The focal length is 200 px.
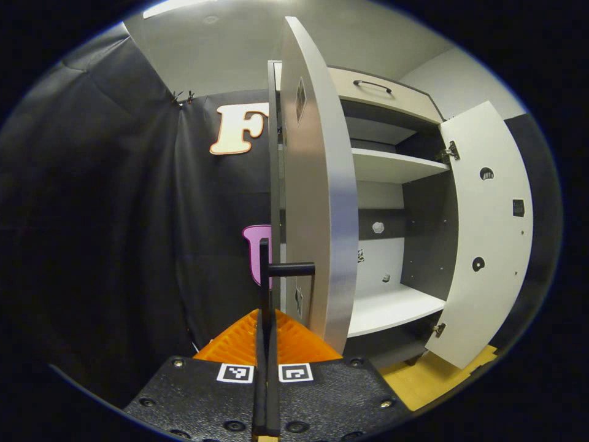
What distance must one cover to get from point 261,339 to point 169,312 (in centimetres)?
74.9

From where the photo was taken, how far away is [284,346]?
0.089m

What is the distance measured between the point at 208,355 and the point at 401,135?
2.535 feet

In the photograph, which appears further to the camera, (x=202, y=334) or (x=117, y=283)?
(x=202, y=334)

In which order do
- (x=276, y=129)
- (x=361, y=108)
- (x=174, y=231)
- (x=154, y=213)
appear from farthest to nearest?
(x=174, y=231)
(x=154, y=213)
(x=361, y=108)
(x=276, y=129)

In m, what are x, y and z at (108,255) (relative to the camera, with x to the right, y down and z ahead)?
(-0.450, 0.096, 0.311)

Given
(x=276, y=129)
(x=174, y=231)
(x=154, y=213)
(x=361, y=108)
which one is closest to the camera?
(x=276, y=129)

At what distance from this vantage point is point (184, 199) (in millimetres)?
706

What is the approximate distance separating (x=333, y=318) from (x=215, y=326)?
0.892m

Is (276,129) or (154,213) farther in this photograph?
(154,213)

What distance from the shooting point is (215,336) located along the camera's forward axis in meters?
0.746

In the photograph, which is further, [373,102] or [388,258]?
[388,258]

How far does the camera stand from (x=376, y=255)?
0.669 meters

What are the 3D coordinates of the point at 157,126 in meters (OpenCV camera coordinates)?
(-0.487, -0.403, 0.511)

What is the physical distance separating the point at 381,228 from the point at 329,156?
2.074 feet

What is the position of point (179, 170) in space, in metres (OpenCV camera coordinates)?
(-0.478, -0.248, 0.700)

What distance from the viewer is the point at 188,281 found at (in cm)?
71.7

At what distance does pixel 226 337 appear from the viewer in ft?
0.296

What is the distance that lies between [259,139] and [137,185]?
0.509 meters

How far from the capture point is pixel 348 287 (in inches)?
4.30

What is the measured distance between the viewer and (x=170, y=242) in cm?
67.5

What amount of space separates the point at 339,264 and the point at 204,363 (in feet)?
0.303

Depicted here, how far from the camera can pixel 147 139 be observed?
46.7 centimetres
